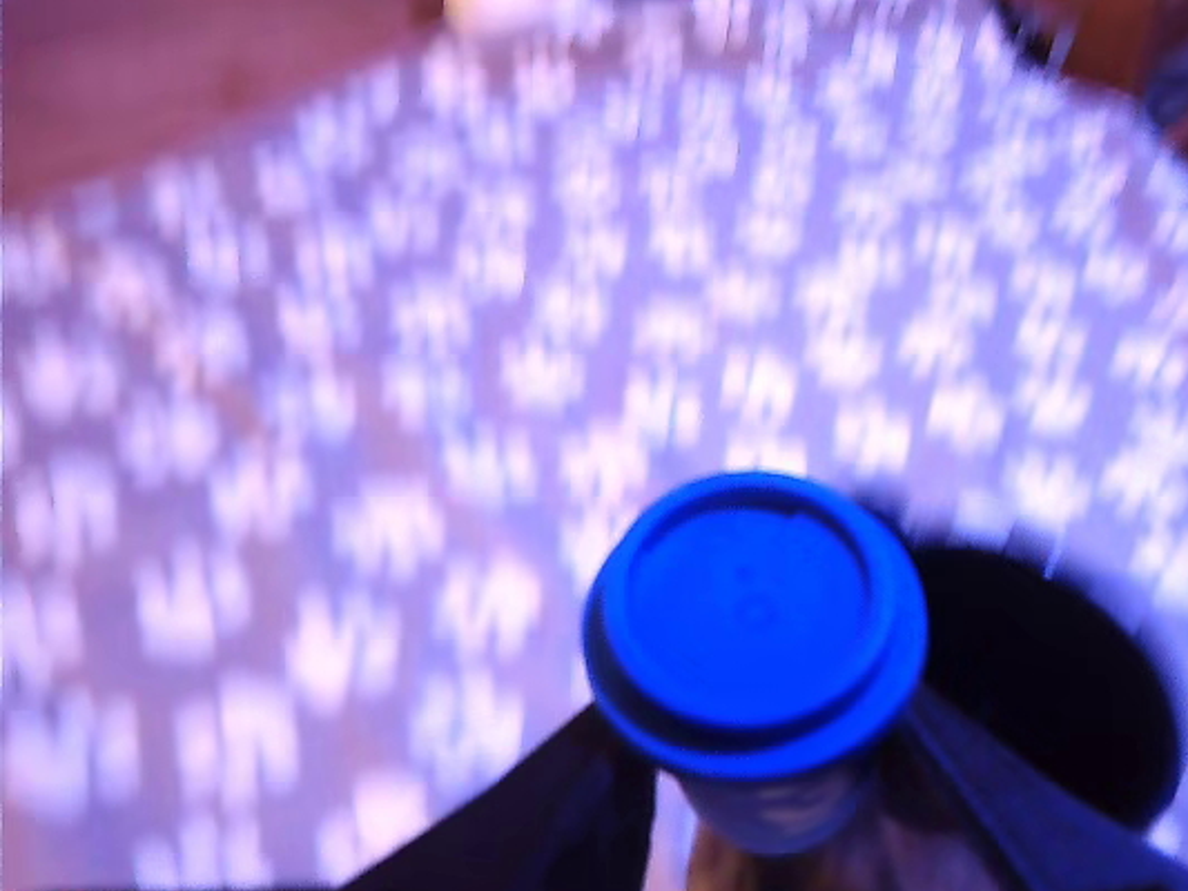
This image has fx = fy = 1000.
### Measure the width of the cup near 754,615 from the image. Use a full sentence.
The physical width of the cup near 754,615 comes out to 1.3 inches.

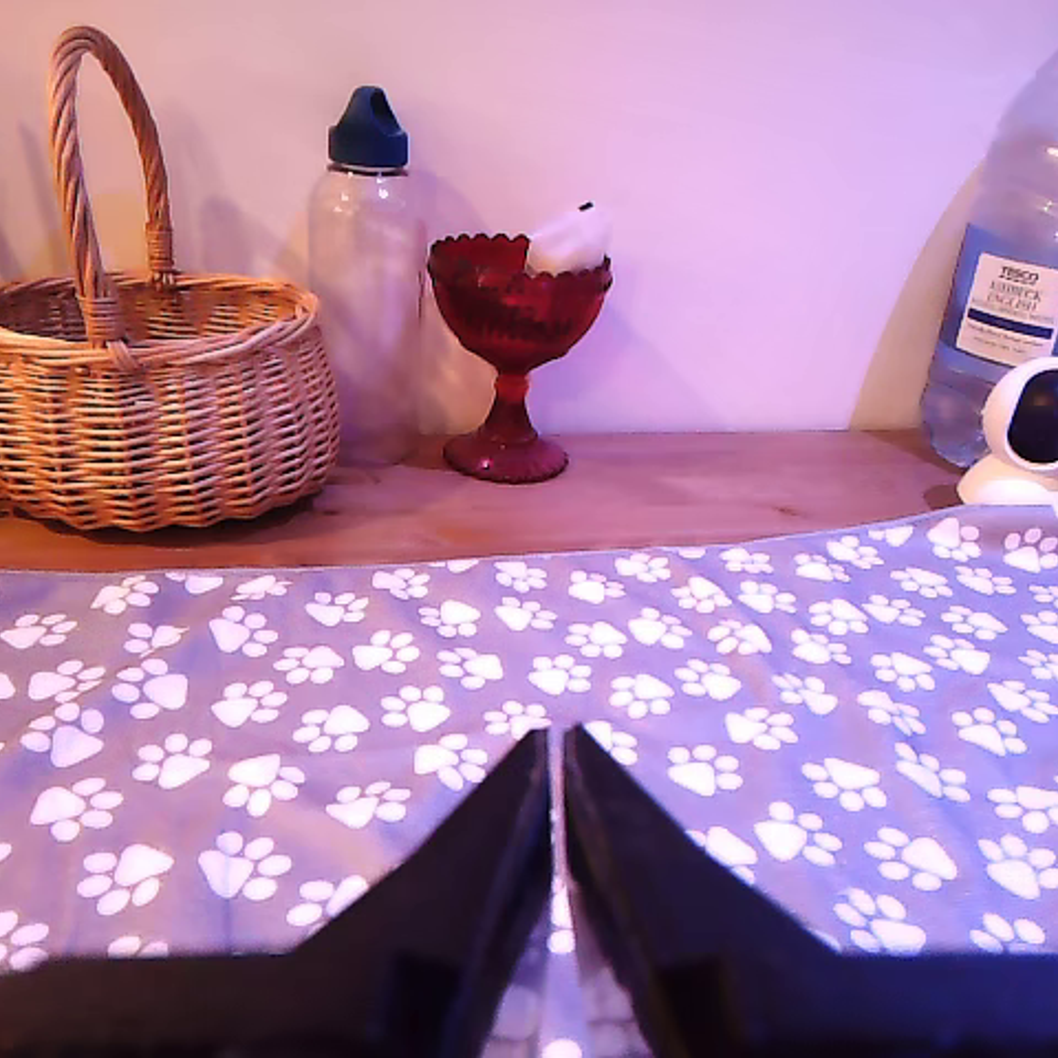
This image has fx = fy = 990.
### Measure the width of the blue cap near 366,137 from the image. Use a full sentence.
The physical width of the blue cap near 366,137 comes out to 1.5 inches.

